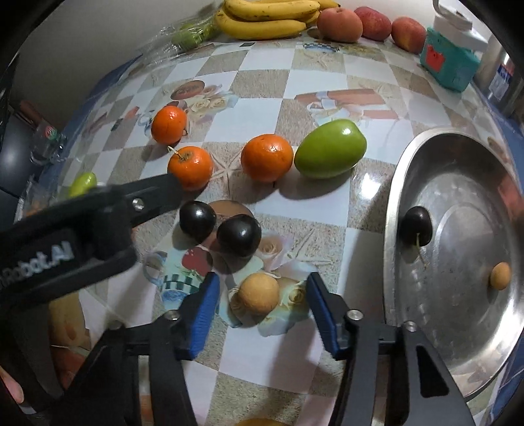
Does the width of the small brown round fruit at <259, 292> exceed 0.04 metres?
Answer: Nope.
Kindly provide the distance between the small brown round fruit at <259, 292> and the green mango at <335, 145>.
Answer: 0.102 metres.
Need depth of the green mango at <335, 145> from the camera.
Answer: 0.115 metres.
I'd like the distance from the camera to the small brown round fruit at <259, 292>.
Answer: 0.112 metres.
